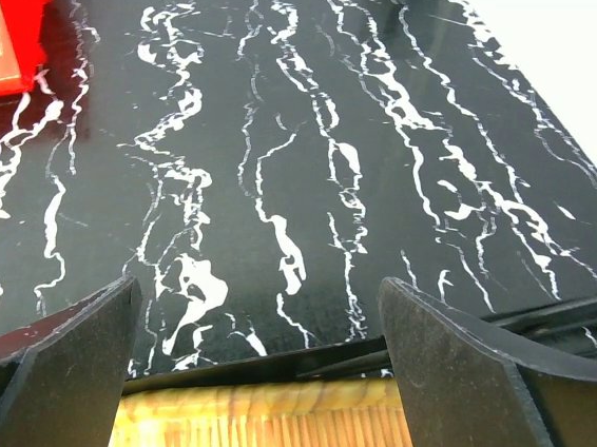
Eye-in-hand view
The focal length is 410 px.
Q: how far left or right do the fingers have to go to be in line with the wicker tray seen at 201,427
No need to be exact. Answer in a sentence.
A: Relative to the jaws, the side-to-side position of the wicker tray seen at 201,427 is 2 centimeters to the left.
Q: What's the distance from my viewpoint to the wicker tray seen at 201,427? No need to be exact. Answer in a sentence.
A: The depth of the wicker tray seen at 201,427 is 15 centimeters.
